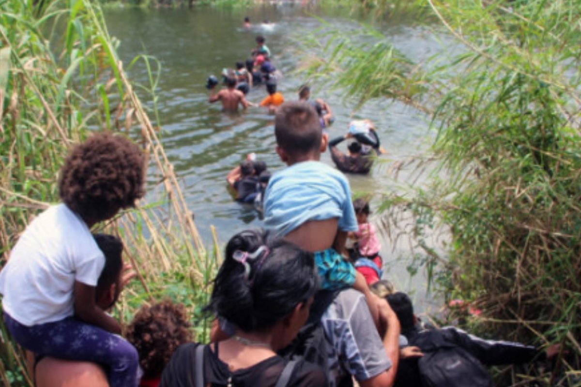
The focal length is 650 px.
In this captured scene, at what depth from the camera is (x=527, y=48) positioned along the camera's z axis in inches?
148

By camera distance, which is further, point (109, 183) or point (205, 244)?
point (205, 244)

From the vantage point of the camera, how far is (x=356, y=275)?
273 centimetres

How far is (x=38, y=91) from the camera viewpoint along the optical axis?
3492 mm

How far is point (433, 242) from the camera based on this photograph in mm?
5441

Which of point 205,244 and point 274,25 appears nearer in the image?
point 205,244

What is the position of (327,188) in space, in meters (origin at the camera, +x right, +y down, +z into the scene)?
(0.15, -0.02, 2.65)

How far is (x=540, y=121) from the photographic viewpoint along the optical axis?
3.73 meters

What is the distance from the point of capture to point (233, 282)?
80.5 inches

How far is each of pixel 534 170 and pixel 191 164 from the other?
765cm

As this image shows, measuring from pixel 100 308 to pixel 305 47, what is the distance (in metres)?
3.05

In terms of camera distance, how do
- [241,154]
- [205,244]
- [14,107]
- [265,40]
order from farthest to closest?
1. [265,40]
2. [241,154]
3. [205,244]
4. [14,107]

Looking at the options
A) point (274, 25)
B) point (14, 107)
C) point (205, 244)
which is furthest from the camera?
point (274, 25)

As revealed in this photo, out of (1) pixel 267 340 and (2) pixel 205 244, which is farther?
(2) pixel 205 244

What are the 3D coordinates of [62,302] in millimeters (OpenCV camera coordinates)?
(-843, 401, 2406)

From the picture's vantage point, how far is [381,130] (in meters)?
12.2

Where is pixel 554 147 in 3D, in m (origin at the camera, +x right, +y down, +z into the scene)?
(1.49, -0.26, 3.69)

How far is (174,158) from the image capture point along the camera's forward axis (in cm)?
1080

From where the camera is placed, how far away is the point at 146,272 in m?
4.46

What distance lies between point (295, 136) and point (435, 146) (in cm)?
183

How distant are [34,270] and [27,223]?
117 centimetres

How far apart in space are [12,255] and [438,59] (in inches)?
118

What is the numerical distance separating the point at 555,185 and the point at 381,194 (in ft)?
4.08
